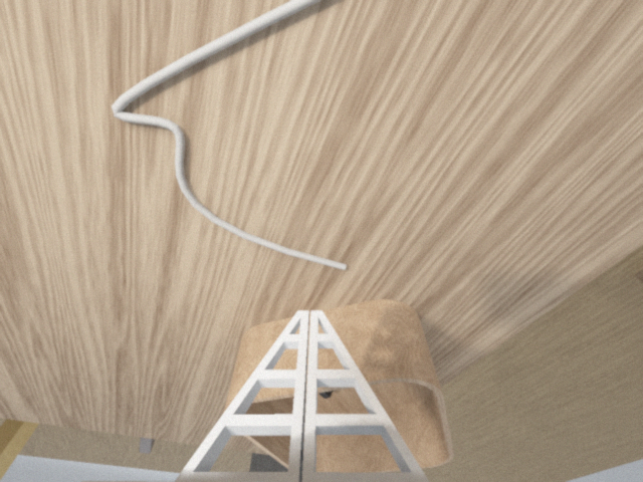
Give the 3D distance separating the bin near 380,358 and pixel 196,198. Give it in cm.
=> 17.2 cm
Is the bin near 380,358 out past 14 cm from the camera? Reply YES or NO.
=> YES
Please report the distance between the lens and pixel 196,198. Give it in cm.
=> 19.6 cm
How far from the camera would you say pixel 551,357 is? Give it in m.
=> 1.866 m
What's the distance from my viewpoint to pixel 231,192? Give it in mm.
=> 193 mm
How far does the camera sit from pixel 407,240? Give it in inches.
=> 8.6 in
